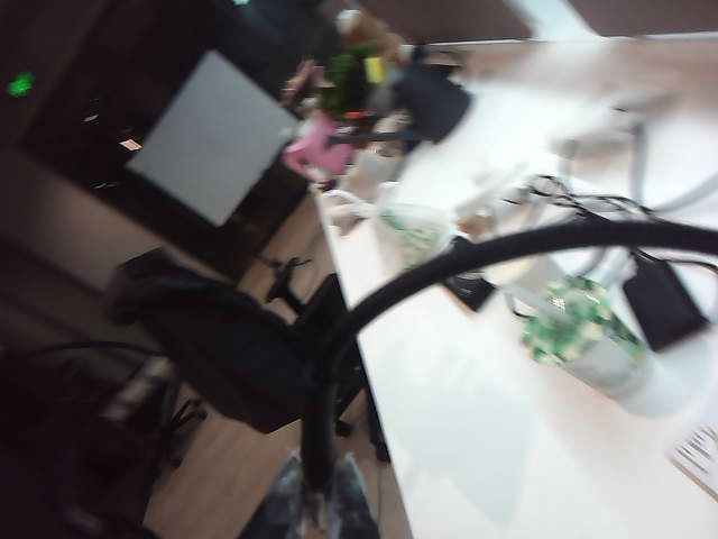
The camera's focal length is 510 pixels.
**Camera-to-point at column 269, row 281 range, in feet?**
15.3 feet

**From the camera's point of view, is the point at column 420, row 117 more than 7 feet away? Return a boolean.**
false

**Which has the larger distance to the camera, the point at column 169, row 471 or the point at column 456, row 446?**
the point at column 169, row 471

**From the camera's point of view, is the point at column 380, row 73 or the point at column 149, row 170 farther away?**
the point at column 149, row 170

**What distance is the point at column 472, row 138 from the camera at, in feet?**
3.7 feet

